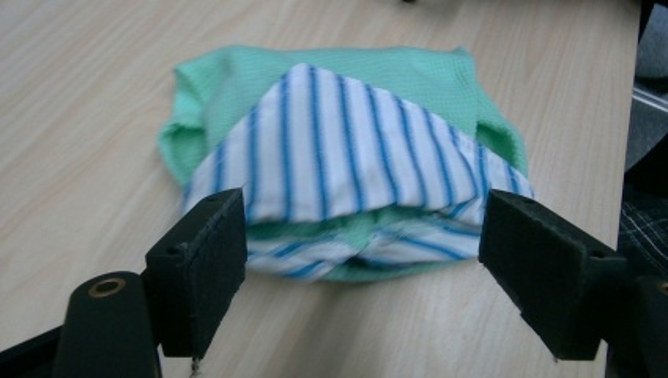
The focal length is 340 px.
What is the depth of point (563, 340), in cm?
7.0
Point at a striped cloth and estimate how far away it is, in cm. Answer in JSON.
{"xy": [364, 178], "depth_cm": 15.0}
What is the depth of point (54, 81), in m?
0.184
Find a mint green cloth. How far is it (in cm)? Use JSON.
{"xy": [226, 79], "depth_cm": 17.4}
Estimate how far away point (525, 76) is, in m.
0.215
